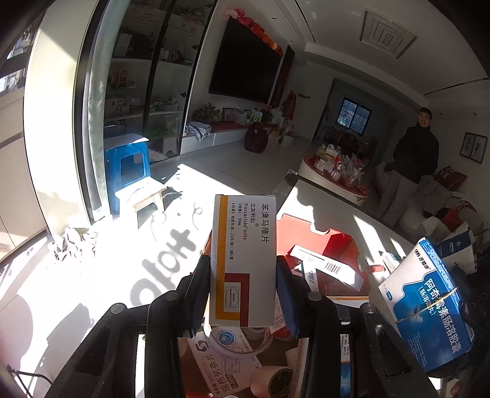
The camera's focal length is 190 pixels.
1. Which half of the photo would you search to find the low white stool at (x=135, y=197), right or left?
left
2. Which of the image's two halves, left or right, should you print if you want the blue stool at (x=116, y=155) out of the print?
right
